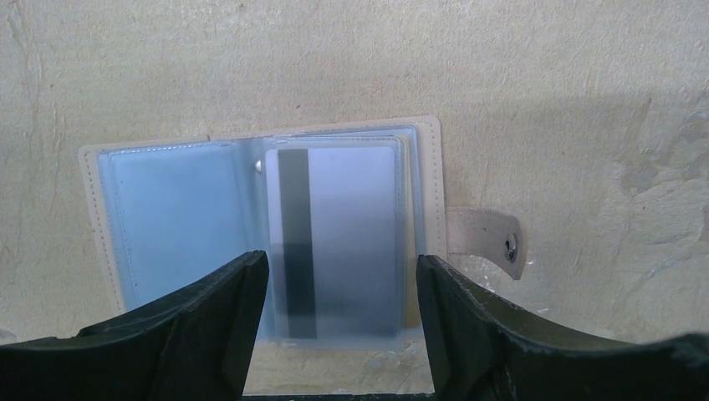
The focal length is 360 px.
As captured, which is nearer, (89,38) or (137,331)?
(137,331)

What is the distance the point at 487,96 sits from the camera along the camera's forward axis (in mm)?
156

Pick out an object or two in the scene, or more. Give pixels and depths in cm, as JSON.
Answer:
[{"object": "card holder", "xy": [167, 217], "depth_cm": 16.2}, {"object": "counter", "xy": [543, 83], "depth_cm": 15.4}]

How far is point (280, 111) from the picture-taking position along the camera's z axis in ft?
0.52

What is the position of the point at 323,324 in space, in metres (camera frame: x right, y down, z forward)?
(-0.016, 0.055, 0.163)

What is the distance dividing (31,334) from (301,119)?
176mm

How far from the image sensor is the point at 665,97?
0.15 m

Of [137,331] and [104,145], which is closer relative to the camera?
[137,331]

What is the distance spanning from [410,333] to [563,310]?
73 mm

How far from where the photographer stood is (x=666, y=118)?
155 millimetres

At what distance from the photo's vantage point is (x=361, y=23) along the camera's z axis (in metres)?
0.15

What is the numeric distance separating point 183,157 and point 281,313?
0.272 feet

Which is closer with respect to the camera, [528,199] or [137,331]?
[137,331]

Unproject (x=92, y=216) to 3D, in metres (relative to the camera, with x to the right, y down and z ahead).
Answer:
(-0.127, 0.007, 0.170)

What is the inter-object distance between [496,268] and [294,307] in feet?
0.31

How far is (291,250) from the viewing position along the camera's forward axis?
0.517 ft

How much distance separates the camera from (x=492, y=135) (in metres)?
0.16

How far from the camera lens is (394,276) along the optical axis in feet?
0.52
